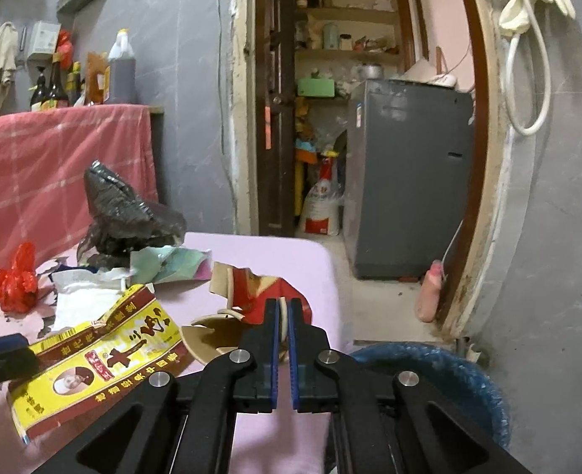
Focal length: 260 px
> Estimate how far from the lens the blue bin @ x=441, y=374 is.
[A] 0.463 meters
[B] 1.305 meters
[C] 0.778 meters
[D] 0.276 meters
[D] 0.276 meters
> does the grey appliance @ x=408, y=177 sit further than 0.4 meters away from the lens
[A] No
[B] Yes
[B] Yes
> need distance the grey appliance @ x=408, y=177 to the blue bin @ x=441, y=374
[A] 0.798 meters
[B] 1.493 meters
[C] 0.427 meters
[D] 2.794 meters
[A] 0.798 meters
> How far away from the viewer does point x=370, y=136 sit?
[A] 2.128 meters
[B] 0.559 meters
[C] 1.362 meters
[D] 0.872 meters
[D] 0.872 meters
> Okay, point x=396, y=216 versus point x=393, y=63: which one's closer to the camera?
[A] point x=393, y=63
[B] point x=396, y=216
[B] point x=396, y=216
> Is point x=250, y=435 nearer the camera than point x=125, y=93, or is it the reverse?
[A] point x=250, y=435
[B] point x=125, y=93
[A] point x=250, y=435
